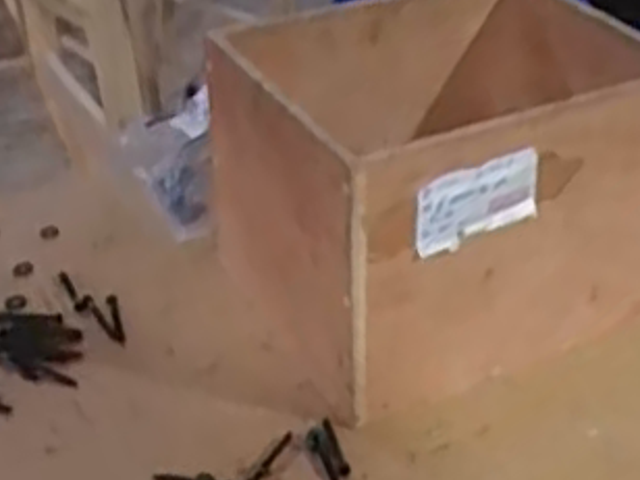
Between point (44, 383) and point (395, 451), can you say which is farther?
point (44, 383)

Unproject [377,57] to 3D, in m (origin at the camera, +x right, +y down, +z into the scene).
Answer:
(0.051, -0.163, 1.052)

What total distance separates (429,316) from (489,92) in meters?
0.249

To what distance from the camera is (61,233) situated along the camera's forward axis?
122.9 cm

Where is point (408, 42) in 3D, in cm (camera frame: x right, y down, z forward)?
(7.9, -17.7, 105.6)

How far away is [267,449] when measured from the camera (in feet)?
3.025

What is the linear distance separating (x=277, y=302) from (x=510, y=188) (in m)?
0.245

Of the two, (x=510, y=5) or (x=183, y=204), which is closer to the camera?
(x=510, y=5)

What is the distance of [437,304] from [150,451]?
0.248 meters

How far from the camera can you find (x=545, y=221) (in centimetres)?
90.4

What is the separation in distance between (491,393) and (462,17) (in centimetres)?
34.5

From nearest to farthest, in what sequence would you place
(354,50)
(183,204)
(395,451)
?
1. (395,451)
2. (354,50)
3. (183,204)

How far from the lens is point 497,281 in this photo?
0.921 m

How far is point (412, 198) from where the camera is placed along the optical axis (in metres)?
0.832

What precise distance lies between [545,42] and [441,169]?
10.86 inches

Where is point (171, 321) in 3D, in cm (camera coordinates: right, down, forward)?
(-13.2, 7.2, 107.4)

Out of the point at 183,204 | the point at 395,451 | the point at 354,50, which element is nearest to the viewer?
the point at 395,451

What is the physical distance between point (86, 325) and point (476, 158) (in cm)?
43.8

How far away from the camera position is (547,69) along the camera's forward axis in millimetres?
1039

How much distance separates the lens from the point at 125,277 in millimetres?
1118

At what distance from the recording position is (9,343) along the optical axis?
42.79 inches

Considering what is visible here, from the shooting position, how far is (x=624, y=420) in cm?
90.1
